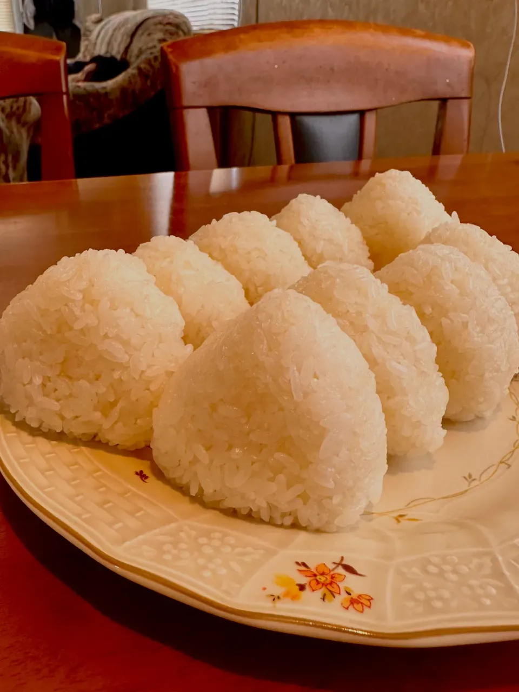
distance camera to the chair backrest near [314, 81]: 1.4 m
the chair backrest near [314, 81] major axis length: 0.5 m
